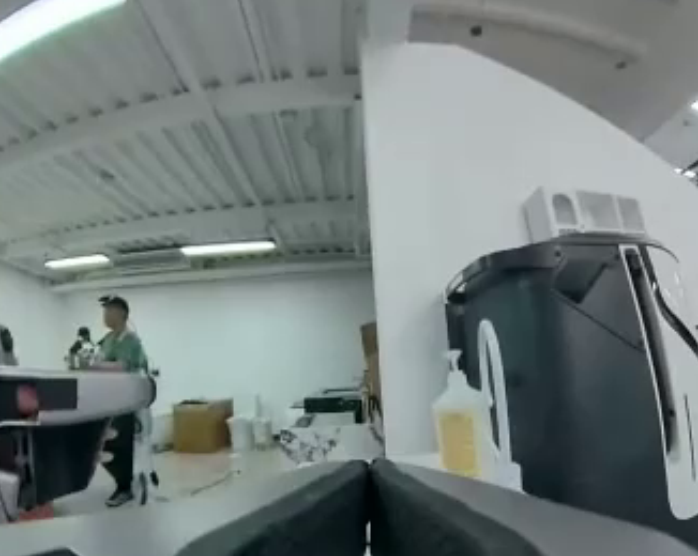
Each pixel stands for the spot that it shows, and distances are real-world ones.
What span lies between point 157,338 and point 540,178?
5.869 m

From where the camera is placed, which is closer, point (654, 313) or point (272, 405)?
point (654, 313)

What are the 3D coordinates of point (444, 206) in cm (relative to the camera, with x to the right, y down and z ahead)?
(71.7, -54.9, 237.1)

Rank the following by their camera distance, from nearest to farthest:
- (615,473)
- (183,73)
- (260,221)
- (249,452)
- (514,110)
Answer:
1. (615,473)
2. (183,73)
3. (514,110)
4. (260,221)
5. (249,452)

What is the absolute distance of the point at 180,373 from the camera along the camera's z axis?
4.965 m

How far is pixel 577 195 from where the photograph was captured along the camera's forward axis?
85.06 inches

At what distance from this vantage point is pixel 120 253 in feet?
15.395

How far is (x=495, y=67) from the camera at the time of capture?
2908 millimetres

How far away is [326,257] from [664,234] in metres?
4.395

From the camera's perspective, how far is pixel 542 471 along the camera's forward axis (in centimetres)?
63.5

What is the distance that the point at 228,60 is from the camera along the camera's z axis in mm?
1950

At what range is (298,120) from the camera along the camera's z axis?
2588 millimetres

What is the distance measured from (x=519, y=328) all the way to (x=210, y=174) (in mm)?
3341

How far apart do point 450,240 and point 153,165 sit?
2.957m

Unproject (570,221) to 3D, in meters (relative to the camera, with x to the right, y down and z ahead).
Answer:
(1.632, -0.441, 2.093)

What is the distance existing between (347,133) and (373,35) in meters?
1.220

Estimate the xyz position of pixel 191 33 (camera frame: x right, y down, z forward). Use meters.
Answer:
(-1.001, -1.549, 1.692)

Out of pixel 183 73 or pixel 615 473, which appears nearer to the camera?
pixel 615 473

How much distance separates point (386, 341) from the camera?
3.943 feet

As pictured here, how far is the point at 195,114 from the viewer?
2144 mm

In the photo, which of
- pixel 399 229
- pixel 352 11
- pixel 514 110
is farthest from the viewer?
pixel 514 110

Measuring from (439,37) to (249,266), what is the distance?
17.780 ft

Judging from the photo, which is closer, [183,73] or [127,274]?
[183,73]
